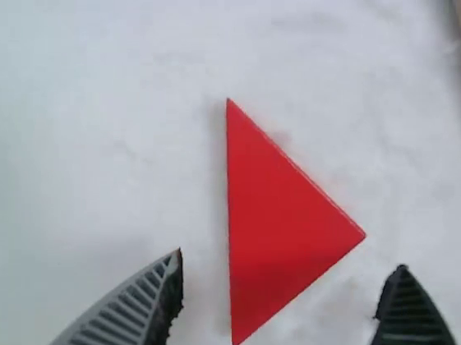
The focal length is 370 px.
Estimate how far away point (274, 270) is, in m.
0.140
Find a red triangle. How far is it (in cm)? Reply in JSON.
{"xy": [272, 229], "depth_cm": 13.6}
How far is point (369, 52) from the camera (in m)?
0.124
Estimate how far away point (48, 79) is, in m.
0.139
